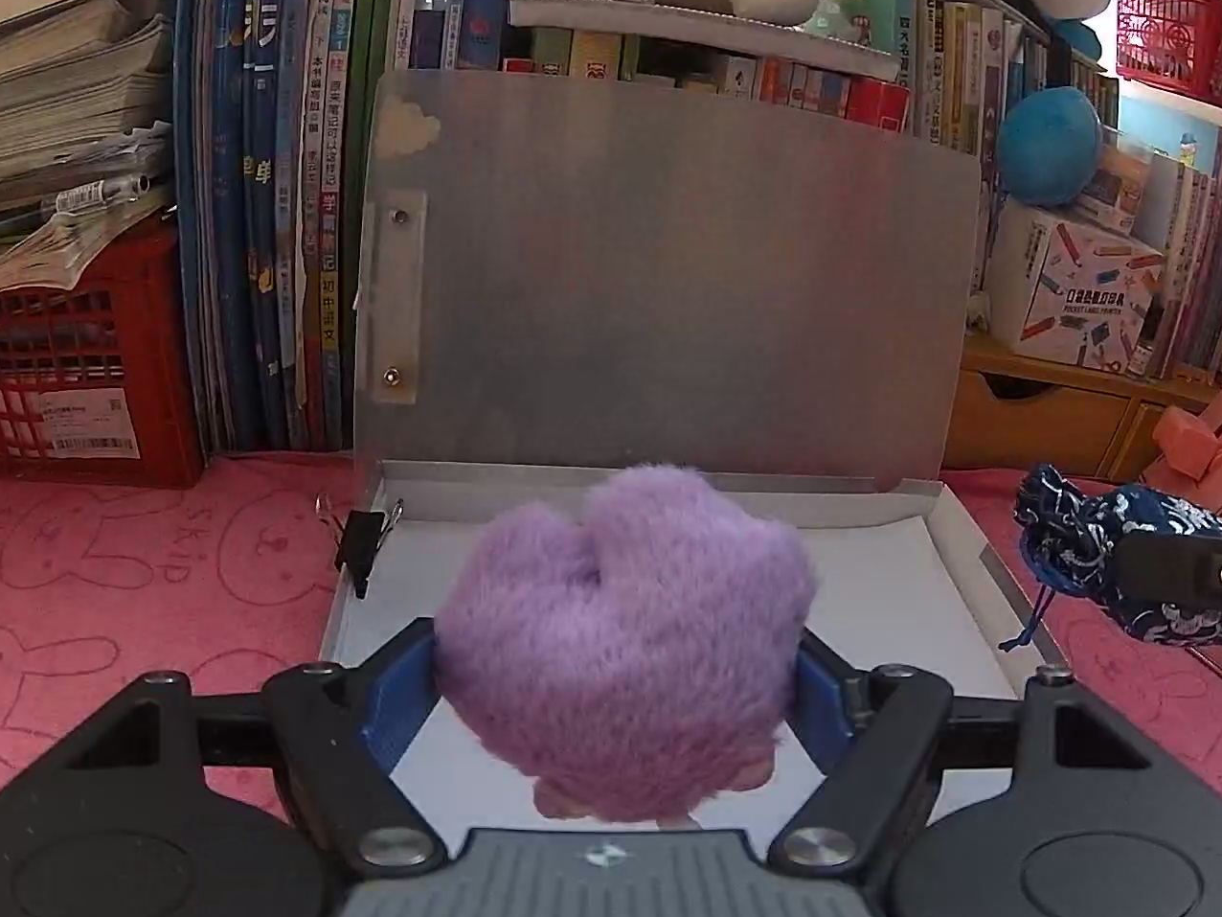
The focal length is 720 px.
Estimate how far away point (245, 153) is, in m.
0.28
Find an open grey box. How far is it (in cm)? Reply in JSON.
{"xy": [984, 573], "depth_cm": 32.2}
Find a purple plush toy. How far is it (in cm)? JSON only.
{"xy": [620, 639], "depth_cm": 11.7}
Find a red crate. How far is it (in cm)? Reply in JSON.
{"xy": [28, 382], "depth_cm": 28.9}
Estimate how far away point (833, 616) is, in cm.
31.6
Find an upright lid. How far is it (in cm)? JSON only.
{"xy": [666, 287], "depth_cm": 33.8}
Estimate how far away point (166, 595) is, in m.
0.27
